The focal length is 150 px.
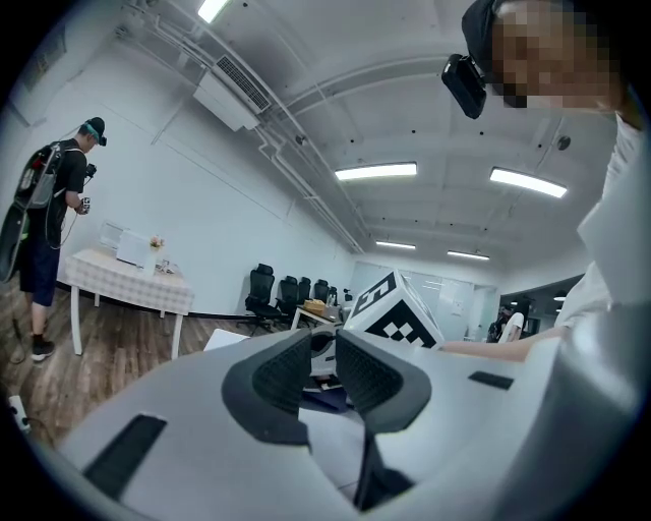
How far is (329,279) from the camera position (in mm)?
4995

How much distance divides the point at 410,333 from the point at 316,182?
12.536 ft

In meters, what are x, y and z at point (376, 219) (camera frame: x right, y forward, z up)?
(1.796, 5.106, 1.324)

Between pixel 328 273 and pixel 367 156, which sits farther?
pixel 328 273

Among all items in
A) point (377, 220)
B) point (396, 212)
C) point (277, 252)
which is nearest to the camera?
point (277, 252)

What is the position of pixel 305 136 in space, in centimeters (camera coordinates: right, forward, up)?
(-26.0, 175.5, 162.4)

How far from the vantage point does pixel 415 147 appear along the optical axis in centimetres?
207.7

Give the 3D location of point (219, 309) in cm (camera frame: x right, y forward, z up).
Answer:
(-177.3, 221.6, -88.2)

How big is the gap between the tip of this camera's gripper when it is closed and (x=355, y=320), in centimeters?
2.5

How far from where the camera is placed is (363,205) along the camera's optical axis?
14.773 feet

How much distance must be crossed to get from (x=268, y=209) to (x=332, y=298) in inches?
82.17

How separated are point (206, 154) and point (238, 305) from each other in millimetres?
2538

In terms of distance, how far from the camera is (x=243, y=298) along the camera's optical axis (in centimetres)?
259.3

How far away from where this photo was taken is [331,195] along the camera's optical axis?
400.1 centimetres

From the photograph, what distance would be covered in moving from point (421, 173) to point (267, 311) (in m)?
3.86

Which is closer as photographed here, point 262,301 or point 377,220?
point 262,301

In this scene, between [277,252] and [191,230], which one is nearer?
[191,230]

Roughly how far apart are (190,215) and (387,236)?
566.3 centimetres

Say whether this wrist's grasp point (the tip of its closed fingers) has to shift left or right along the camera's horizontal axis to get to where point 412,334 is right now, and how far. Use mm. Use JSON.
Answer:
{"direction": "right", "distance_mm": 61}

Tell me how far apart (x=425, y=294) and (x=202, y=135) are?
6.66 meters

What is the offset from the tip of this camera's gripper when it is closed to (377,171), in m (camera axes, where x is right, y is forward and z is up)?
(0.724, 1.804, 1.247)

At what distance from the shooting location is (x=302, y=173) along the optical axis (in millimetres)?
3007

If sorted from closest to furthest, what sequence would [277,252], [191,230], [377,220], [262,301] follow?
1. [191,230]
2. [262,301]
3. [277,252]
4. [377,220]

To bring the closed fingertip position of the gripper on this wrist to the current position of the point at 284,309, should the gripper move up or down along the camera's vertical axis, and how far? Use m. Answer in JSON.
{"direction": "down", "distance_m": 1.018}

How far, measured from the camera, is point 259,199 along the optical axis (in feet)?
8.53

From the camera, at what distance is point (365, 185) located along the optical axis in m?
3.60

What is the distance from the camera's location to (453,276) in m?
4.24
